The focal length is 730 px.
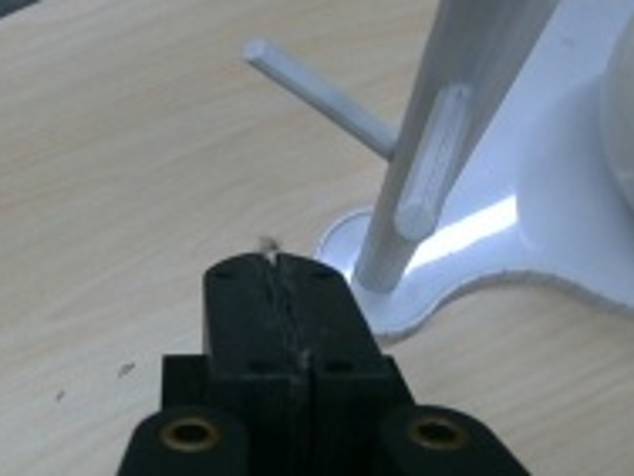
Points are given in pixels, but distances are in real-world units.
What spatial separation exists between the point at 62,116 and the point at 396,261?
194 millimetres

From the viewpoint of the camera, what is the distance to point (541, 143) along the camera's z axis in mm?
349

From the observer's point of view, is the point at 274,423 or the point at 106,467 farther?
the point at 106,467

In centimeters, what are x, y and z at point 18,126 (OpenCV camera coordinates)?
(-15.4, -5.8, 36.2)

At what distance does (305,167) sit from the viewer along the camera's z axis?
0.36 m

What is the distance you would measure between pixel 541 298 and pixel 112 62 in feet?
0.79

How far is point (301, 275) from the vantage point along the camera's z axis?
12.7 cm

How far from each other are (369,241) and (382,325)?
0.196 ft

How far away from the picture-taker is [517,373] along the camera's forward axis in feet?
1.10

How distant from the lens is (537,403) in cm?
33.3

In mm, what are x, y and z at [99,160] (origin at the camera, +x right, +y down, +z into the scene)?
(-109, -39, 357)

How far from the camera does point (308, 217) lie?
352mm

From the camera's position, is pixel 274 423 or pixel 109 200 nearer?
pixel 274 423

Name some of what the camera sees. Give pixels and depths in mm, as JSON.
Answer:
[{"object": "post", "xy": [507, 11], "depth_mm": 137}]

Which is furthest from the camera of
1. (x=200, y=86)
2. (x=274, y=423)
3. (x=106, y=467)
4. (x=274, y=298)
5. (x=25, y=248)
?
(x=200, y=86)

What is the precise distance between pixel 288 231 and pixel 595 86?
0.506 ft

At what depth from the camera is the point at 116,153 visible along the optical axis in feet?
1.18

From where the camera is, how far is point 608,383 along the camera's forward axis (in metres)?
0.34
